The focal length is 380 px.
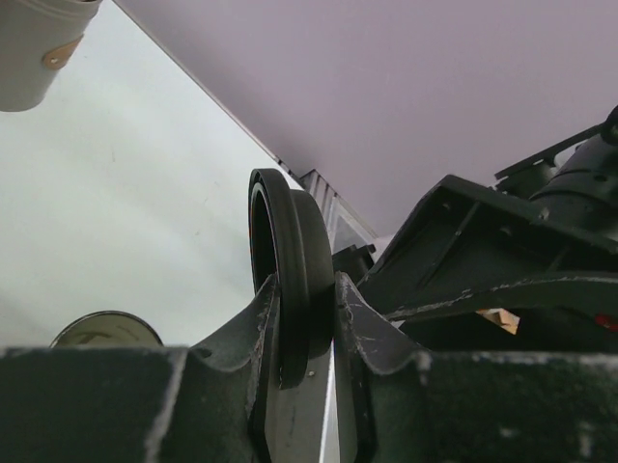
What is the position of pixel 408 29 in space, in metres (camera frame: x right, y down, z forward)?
(0.160, -0.340, 0.620)

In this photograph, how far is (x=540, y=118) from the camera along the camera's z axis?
2.271 ft

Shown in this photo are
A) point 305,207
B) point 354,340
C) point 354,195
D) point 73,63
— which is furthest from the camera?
point 354,195

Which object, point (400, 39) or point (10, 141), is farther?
point (400, 39)

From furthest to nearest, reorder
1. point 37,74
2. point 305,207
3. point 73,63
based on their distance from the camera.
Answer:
point 73,63
point 37,74
point 305,207

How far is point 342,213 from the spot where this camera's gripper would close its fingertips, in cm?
71.4

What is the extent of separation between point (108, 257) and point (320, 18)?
1.647 feet

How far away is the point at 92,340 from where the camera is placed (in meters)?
0.319

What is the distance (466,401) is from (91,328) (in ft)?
1.084

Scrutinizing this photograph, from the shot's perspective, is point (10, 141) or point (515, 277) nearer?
point (515, 277)

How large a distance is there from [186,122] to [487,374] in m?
0.622

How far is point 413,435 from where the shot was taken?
0.035 m

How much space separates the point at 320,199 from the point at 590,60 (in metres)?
0.525

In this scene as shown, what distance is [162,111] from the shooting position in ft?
1.828

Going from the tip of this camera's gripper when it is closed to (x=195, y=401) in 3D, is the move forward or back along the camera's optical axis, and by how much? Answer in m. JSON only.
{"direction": "back", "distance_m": 0.111}

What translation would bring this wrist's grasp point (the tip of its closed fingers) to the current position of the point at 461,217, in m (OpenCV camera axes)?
(0.073, -0.026, 0.031)

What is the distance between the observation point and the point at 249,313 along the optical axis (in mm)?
100

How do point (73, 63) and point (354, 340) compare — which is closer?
point (354, 340)

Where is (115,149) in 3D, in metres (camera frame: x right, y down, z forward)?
(-0.244, -0.106, 0.464)

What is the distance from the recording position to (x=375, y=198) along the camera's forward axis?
34.18 inches

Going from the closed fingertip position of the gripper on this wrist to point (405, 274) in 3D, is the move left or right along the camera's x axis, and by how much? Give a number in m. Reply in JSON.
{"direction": "right", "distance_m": 0.044}

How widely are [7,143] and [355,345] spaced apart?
442 millimetres

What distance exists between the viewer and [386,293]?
165 millimetres

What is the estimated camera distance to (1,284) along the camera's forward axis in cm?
31.9

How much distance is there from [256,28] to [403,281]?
0.627m

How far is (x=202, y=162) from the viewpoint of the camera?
575 millimetres

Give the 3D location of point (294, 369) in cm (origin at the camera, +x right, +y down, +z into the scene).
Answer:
(-0.6, 4.4, 12.2)
